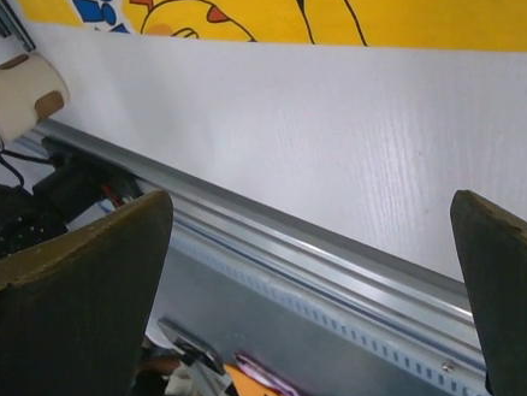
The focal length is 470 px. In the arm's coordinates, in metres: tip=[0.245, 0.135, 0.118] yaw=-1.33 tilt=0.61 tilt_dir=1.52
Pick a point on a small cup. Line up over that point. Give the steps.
Small cup: pixel (5, 99)
Going straight down, the gripper lands at: (440, 54)
Error right in the picture: about -0.400 m
Error up in the picture: about -0.163 m
Picture right, in the arm's axes = (cos(yaw), sin(yaw)) = (cos(-1.33), sin(-1.33)) = (0.238, -0.971)
Picture up, in the arm's axes = (-sin(yaw), cos(yaw)) = (0.971, 0.238)
Move = error right * picture right + error up * picture up = -0.400 * (0.238, -0.971) + (-0.163) * (0.971, 0.238) = (-0.253, 0.350) m
Target = tip + move = (0.245, 0.135) + (-0.253, 0.350) = (-0.008, 0.485) m
Distance to move = sqrt((-0.253)^2 + 0.350^2) = 0.432 m
Already lined up (within 0.02 m)? 0.432 >= 0.02, so no
